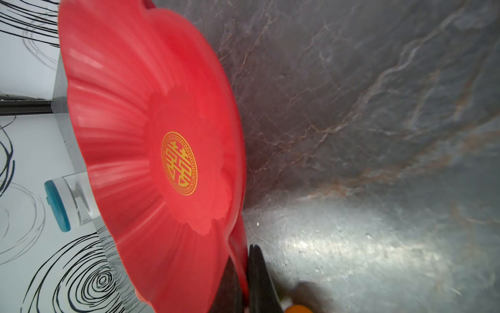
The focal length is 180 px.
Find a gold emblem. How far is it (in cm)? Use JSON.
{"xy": [177, 158], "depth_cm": 16.8}
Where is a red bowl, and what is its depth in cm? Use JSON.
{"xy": [155, 118], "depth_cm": 17.6}
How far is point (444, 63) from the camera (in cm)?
6.8
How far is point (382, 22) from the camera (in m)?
0.075
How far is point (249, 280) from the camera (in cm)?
7.3
